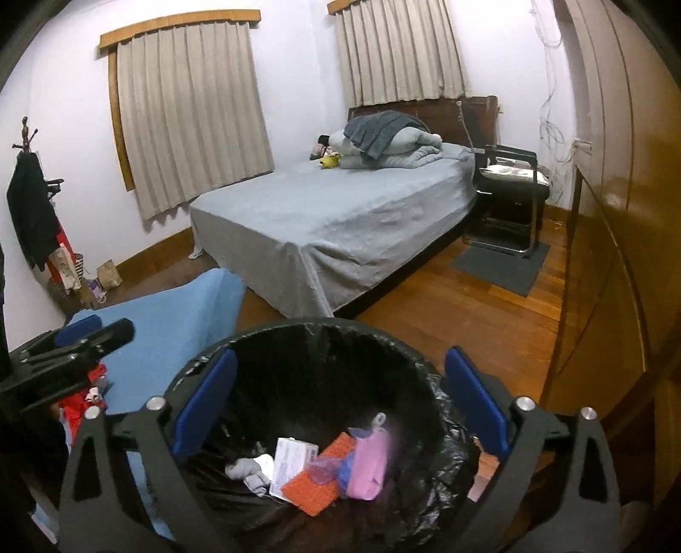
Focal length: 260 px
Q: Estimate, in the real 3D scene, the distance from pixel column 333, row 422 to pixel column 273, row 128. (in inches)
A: 121.0
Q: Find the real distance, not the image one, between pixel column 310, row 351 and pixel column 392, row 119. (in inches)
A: 65.1
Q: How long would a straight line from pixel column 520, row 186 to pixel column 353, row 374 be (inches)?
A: 55.2
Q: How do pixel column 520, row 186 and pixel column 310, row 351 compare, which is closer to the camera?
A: pixel column 310, row 351
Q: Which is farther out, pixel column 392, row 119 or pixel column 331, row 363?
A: pixel column 392, row 119
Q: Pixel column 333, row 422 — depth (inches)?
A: 13.2
